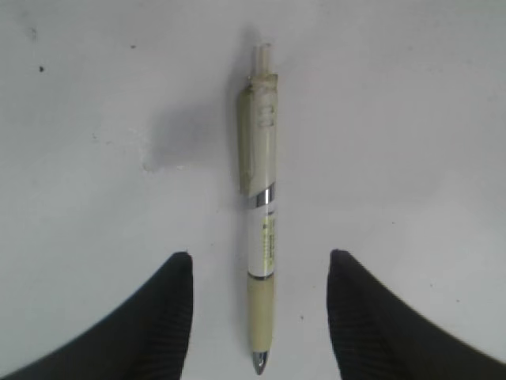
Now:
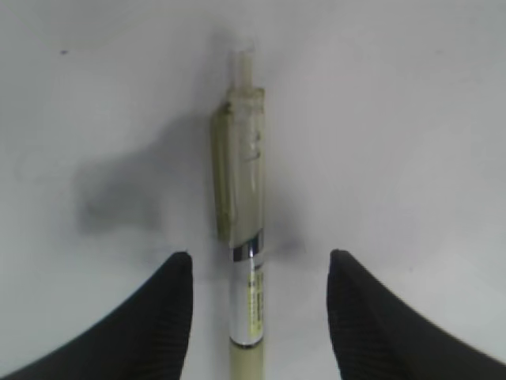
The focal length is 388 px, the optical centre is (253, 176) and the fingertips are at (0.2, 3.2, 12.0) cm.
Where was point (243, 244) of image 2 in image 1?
[259, 194]
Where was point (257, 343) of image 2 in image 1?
[269, 276]
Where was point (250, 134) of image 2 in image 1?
[266, 108]
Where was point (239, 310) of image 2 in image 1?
[255, 248]
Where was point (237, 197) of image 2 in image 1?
[255, 156]
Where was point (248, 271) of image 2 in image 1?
[263, 216]
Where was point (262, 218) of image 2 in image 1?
[274, 174]
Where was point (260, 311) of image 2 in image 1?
[272, 250]
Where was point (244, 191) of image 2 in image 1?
[261, 151]
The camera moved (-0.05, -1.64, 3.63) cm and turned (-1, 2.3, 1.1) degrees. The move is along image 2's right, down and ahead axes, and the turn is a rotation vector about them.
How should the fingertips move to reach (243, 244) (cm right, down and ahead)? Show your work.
Same point in image 1: (259, 194)
Lens distortion: small
With the camera's turn undone = (259, 194) rotated by (1, -2.3, -1.1) degrees = (244, 187)
Shift in y = 187 − 244 = -57 px
Pixels from centre = 187 − 176 = 11 px
Depth = (focal length × move down − pixels from centre × move ahead) / shift = (388 × (-1.64) − 11 × 3.63) / (-57) = (-636.32 − 39.93) / (-57) = -676.25 / (-57) = 11.9 cm
Right of the camera = (x − centre x) × depth / focal length = (243 − 253) × 11.9 / 388 = -0.3 cm
Down from the camera = (y − centre y) × depth / focal length = (244 − 176) × 11.9 / 388 = 2.1 cm
From the fingertips = (right, down, depth) − fingertips = (-0.3, 2.1, 11.9) − (0.2, 3.2, 12.0) = (-0.5, -1.1, -0.1) cm
Between the fingers? maybe
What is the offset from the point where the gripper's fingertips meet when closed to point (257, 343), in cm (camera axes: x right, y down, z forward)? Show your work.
Same point in image 1: (269, 276)
Lens distortion: small
With the camera's turn undone = (269, 276) rotated by (1, -2.3, -1.1) degrees = (255, 269)
Shift in y = 269 − 343 = -74 px
Pixels from centre = 269 − 176 = 93 px
Depth = (focal length × move down − pixels from centre × move ahead) / shift = (388 × (-1.64) − 93 × 3.63) / (-74) = (-636.32 − 337.59) / (-74) = -973.91 / (-74) = 13.2 cm
Right of the camera = (x − centre x) × depth / focal length = (257 − 253) × 13.2 / 388 = 0.1 cm
Down from the camera = (y − centre y) × depth / focal length = (343 − 176) × 13.2 / 388 = 5.7 cm
From the fingertips = (right, down, depth) − fingertips = (0.1, 5.7, 13.2) − (0.2, 3.2, 12.0) = (-0.1, 2.5, 1.2) cm
Between the fingers? no
